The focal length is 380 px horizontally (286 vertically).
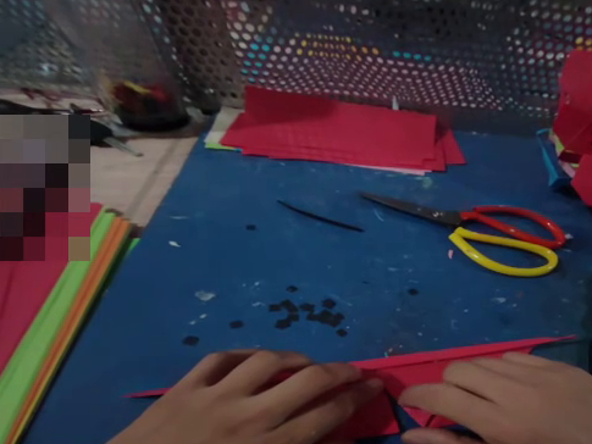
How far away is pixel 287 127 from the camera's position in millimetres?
488

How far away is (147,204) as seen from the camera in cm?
40.2

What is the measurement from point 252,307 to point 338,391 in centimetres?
11.5

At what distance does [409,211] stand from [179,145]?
0.253 m

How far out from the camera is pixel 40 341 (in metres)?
0.272

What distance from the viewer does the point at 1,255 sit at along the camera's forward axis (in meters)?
0.417

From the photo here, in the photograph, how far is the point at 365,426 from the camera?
0.603ft

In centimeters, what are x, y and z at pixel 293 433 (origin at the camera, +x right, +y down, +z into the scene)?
(-0.6, 12.6, 15.7)

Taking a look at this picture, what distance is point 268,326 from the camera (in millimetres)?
268

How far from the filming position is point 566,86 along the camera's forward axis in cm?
37.3

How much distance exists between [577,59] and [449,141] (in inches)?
5.93

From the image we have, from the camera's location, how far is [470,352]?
224 millimetres

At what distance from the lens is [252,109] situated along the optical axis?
51.1cm

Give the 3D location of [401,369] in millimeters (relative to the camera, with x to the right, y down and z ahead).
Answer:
(63, 124, 223)

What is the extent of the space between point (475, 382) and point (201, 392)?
0.447ft

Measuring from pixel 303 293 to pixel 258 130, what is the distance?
0.275 meters

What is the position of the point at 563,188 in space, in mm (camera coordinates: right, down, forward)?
(285, -57, 388)
